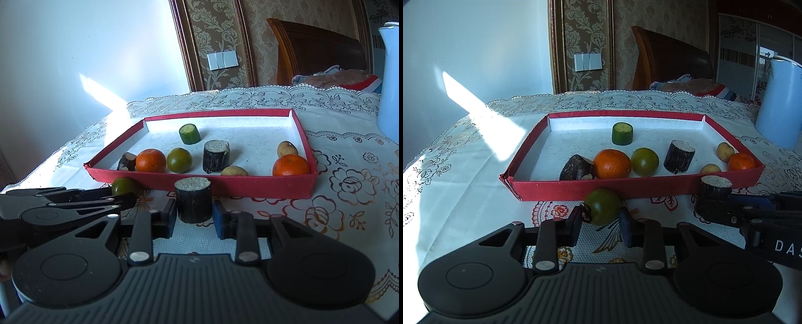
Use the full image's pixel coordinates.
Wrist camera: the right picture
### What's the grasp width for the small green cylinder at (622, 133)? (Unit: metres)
0.032 m

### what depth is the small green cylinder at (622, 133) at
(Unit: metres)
0.272 m

